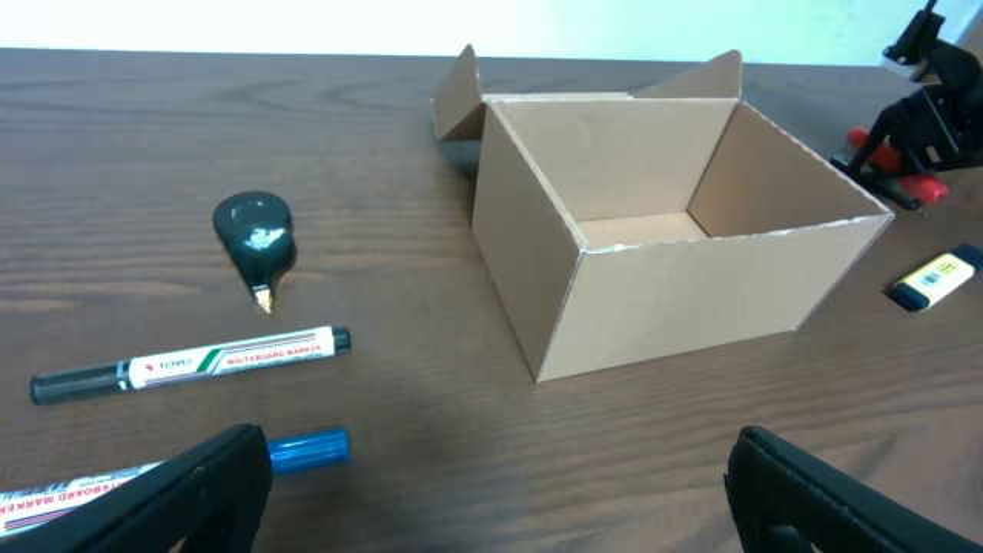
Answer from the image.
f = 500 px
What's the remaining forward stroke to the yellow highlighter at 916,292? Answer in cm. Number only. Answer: 24.7
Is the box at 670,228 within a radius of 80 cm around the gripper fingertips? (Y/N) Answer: Y.
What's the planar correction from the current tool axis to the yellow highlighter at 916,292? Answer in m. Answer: right by 0.306 and down by 0.096
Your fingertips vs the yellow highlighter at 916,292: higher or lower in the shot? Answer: Lower.
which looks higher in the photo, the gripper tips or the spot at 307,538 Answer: The gripper tips.
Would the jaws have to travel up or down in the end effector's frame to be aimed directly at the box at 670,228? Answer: down
